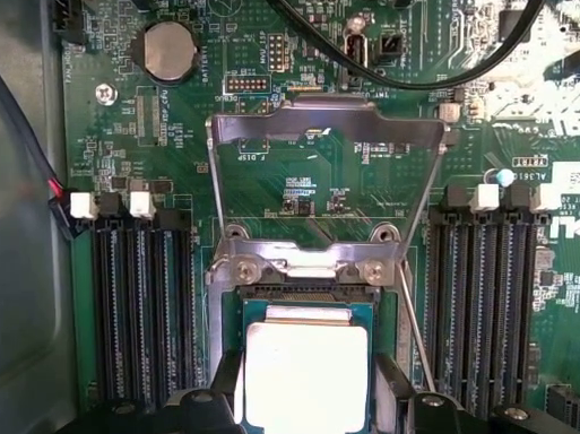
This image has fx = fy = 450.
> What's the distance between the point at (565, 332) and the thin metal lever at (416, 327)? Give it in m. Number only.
0.058
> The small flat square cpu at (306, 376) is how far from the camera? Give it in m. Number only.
0.136
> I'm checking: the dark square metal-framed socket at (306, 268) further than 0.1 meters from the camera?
yes
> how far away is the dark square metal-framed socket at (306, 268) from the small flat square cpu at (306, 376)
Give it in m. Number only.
0.039
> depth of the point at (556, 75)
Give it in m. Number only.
0.163
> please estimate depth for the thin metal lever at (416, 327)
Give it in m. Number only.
0.162
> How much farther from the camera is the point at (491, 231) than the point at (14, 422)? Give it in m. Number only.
0.030
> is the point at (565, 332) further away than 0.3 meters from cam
no
